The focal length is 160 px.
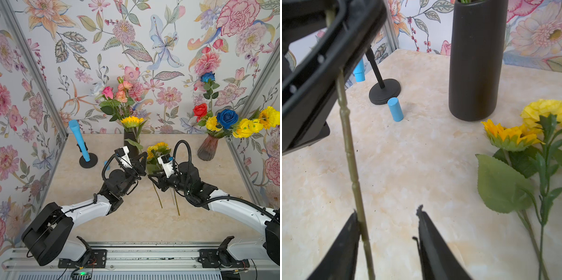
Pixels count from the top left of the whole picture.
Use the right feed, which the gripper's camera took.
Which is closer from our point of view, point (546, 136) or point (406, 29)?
point (546, 136)

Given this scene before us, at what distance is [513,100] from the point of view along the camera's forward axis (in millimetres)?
400

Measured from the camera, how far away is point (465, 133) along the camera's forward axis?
369 mm

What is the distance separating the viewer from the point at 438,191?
304 mm

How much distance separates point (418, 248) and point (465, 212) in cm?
9.4

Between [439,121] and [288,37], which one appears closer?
[288,37]

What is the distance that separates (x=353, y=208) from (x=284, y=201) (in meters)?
0.205

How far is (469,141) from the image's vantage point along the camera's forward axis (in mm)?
355

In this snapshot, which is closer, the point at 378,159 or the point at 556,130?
the point at 556,130

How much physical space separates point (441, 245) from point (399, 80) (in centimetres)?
53.4

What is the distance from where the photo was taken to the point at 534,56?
0.455 m

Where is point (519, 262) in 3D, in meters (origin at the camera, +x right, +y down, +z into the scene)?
(0.120, 0.147, 0.240)

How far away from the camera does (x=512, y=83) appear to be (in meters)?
0.433

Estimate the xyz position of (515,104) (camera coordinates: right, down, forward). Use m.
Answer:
(0.198, -0.074, 0.394)

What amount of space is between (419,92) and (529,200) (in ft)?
1.143

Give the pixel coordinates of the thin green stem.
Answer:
(348, 150)

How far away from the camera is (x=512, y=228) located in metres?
0.263

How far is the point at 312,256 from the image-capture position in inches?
10.29
